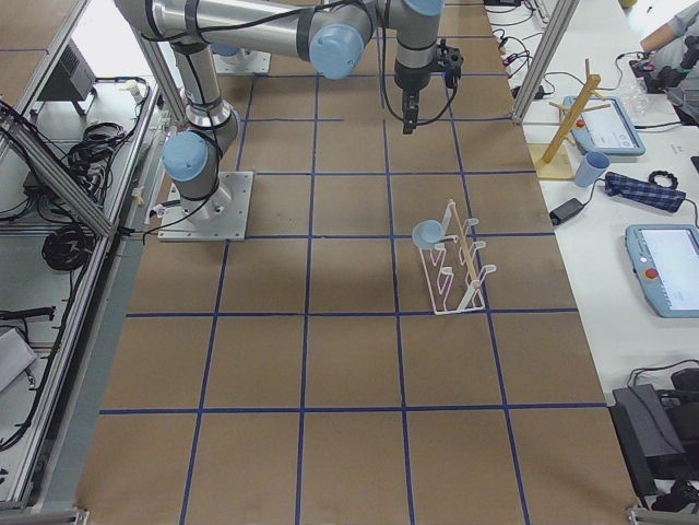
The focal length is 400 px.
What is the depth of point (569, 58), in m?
1.70
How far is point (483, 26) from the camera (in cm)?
169.4
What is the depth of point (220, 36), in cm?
67.2
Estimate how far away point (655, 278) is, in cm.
114.9
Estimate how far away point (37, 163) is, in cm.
153.1
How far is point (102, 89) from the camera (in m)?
2.47
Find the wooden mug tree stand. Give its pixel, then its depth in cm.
(555, 158), 139.8 cm
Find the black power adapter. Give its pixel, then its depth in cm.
(571, 207), 129.5 cm
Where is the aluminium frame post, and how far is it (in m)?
(547, 53), 1.182 m
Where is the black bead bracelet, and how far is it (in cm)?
(653, 174), 137.9 cm
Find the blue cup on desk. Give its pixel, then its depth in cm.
(593, 164), 129.5 cm
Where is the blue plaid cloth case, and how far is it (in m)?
(648, 194), 1.303 m
